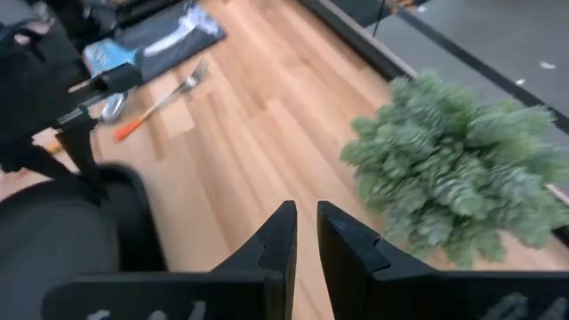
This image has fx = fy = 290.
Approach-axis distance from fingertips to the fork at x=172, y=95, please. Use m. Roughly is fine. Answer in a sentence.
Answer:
The along-axis distance from the fingertips to the fork at x=172, y=95 works out to 0.35 metres.
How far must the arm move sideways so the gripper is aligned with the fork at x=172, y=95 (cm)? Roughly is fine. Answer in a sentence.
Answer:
To line the gripper up with the fork at x=172, y=95, it needs to move 18 centimetres to the left.
